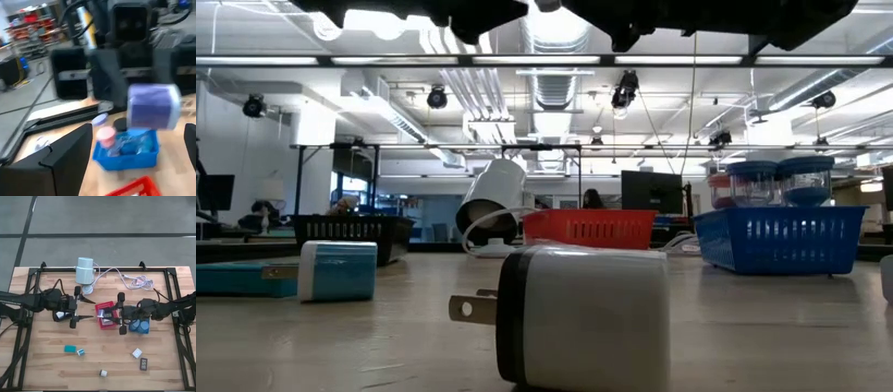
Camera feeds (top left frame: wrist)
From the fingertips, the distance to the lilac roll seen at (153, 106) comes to 0.020 m.
